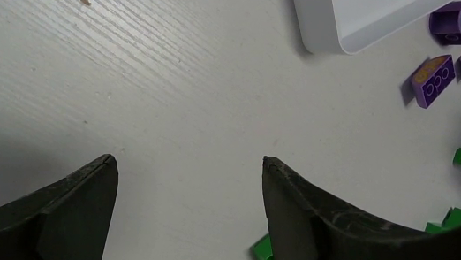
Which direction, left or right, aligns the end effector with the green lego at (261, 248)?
Right, I think.

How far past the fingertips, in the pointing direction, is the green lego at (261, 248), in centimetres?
Something like 3.4 cm.

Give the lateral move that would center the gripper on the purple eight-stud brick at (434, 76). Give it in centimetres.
It's 27.1 cm right.

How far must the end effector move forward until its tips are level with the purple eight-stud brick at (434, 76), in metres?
Roughly 0.212 m.

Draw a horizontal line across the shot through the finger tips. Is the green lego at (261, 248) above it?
No.

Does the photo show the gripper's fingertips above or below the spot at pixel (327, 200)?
The gripper's fingertips appear above the spot at pixel (327, 200) in the photo.

